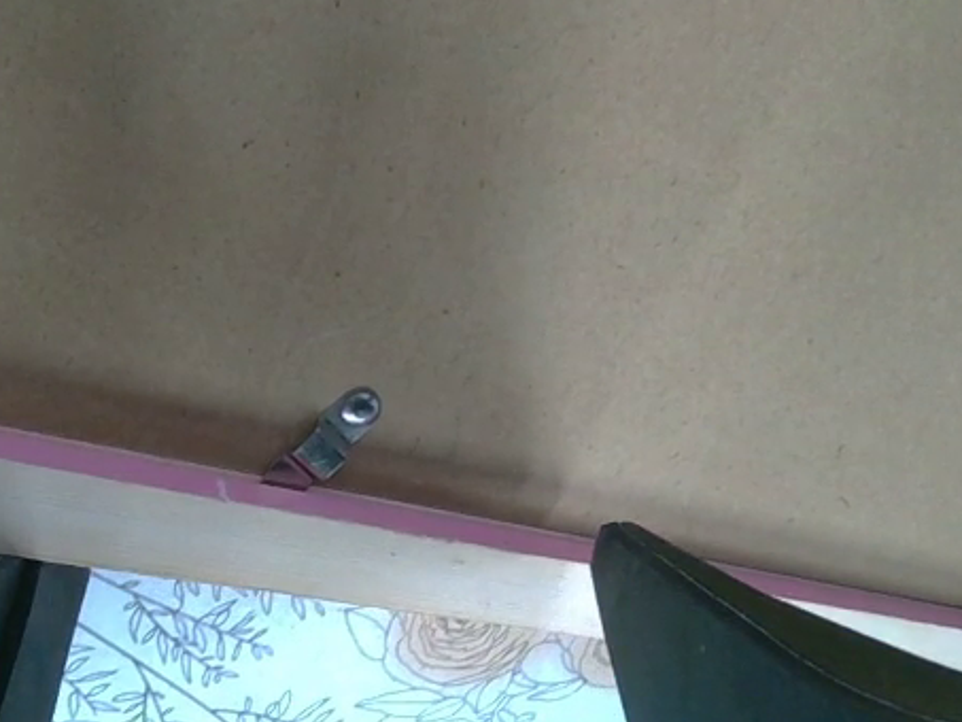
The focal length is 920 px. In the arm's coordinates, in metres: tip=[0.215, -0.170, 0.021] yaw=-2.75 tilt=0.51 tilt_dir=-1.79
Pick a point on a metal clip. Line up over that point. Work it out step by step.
Metal clip: at (313, 459)
Spot straight below the gripper: (326, 521)
Offset right in the image ≈ 0.000 m
Offset up in the image ≈ 0.009 m
Image right, in the arm's axes = (cos(yaw), sin(yaw)) = (cos(-2.75), sin(-2.75)) = (-0.924, -0.382)
Image up, in the arm's axes = (-sin(yaw), cos(yaw)) = (0.382, -0.924)
Move = offset right × image right + offset up × image up = 0.000 × (-0.924, -0.382) + 0.009 × (0.382, -0.924) = (0.003, -0.008) m
Target = tip + move = (0.215, -0.170) + (0.003, -0.008) = (0.218, -0.178) m
Distance to move = √(0.003² + (-0.008)²) = 0.009 m
Lined up already (within 0.02 m)? 0.009 < 0.02, so yes
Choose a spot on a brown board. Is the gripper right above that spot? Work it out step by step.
Brown board: at (708, 183)
Spot straight below the gripper: (326, 521)
Offset right in the image ≈ 0.069 m
Offset up in the image ≈ 0.052 m
Image right, in the arm's axes = (cos(yaw), sin(yaw)) = (cos(-2.75), sin(-2.75)) = (-0.924, -0.382)
Image up, in the arm's axes = (-sin(yaw), cos(yaw)) = (0.382, -0.924)
Move = offset right × image right + offset up × image up = 0.069 × (-0.924, -0.382) + 0.052 × (0.382, -0.924) = (-0.044, -0.074) m
Target = tip + move = (0.215, -0.170) + (-0.044, -0.074) = (0.171, -0.244) m
Distance to move = √((-0.044)² + (-0.074)²) = 0.086 m
Lined up (within 0.02 m)? 0.086 ≥ 0.02, so no
